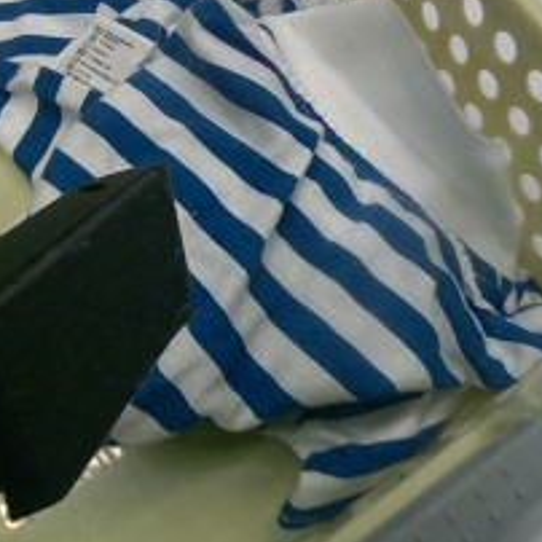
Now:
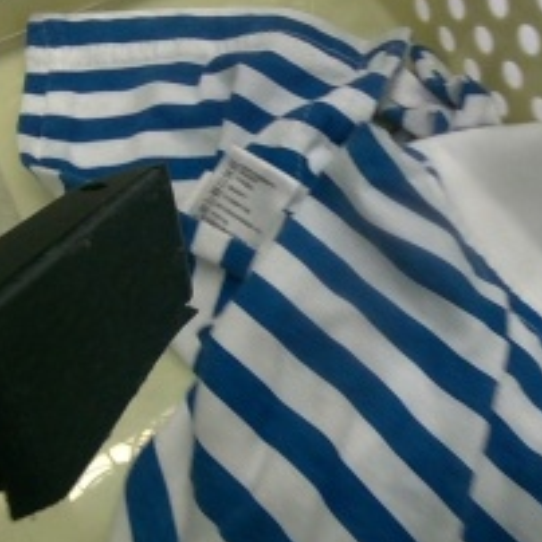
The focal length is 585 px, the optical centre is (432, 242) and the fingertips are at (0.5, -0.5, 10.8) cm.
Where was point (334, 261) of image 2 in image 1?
[172, 95]
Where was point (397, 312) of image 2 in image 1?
[221, 132]
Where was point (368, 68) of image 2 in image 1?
out of view
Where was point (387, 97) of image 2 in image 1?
out of view
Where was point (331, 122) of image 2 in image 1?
out of view
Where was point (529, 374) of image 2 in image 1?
[336, 186]
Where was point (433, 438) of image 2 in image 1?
[235, 218]
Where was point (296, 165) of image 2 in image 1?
[155, 32]
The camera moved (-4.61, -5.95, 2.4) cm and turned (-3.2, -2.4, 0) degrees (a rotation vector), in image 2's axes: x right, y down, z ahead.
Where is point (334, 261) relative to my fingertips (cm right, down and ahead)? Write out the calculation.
Match in image 1: (172, 95)
Lens distortion: small
Corrected for the turn = (172, 95) rotated by (3.2, 2.4, 0) degrees = (197, 63)
Disparity in y = 63 - 261 = -198 px
Pixels from centre = 63 - 242 = -179 px
Depth = (focal length · move down - pixels from centre · move ahead) / disparity = (585 · (-5.95) - (-179) · 2.4) / (-198) = (-3480.75 - (-429.6)) / (-198) = -3051.15 / (-198) = 15.4 cm
Right of the camera = (x - centre x) · depth / focal length = (334 - 432) · 15.4 / 585 = -2.6 cm
Down from the camera = (y - centre y) · depth / focal length = (261 - 242) · 15.4 / 585 = 0.5 cm
From the fingertips = (right, down, depth) - fingertips = (-2.6, 0.5, 15.4) - (0.5, -0.5, 10.8) = (-3.1, 1.0, 4.6) cm
Is that point where the fingertips would close? no
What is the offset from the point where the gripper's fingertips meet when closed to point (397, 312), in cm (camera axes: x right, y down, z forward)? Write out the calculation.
Match in image 1: (221, 132)
Lens distortion: small
Corrected for the turn = (221, 132) rotated by (3.2, 2.4, 0) degrees = (246, 100)
Disparity in y = 100 - 312 = -212 px
Pixels from centre = 100 - 242 = -142 px
Depth = (focal length · move down - pixels from centre · move ahead) / disparity = (585 · (-5.95) - (-142) · 2.4) / (-212) = (-3480.75 - (-340.8)) / (-212) = -3139.95 / (-212) = 14.8 cm
Right of the camera = (x - centre x) · depth / focal length = (397 - 432) · 14.8 / 585 = -0.9 cm
Down from the camera = (y - centre y) · depth / focal length = (312 - 242) · 14.8 / 585 = 1.8 cm
From the fingertips = (right, down, depth) - fingertips = (-0.9, 1.8, 14.8) - (0.5, -0.5, 10.8) = (-1.4, 2.3, 4.0) cm
Is that point where the fingertips would close? no
